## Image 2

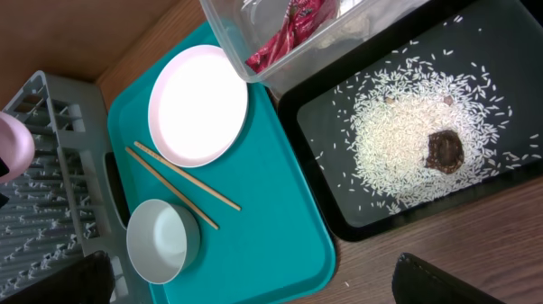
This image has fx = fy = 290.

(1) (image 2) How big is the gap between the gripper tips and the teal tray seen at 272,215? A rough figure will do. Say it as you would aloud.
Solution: twelve inches
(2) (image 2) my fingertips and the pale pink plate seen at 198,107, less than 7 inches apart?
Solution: no
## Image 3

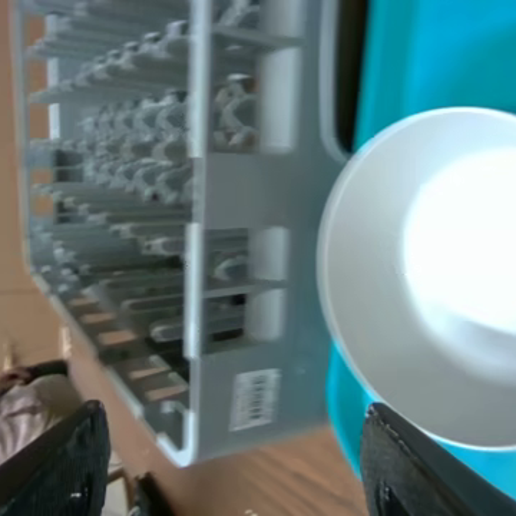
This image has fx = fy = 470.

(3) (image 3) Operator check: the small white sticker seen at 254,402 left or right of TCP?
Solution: right
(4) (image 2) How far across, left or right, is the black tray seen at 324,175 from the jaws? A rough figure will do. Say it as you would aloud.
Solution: three inches to the right
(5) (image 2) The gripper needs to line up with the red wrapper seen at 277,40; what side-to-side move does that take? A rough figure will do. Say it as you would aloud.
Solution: one inch to the right
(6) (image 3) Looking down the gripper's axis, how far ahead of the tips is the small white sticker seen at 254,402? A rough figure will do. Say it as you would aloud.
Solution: five inches
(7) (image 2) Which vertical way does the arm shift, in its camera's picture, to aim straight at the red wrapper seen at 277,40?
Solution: up
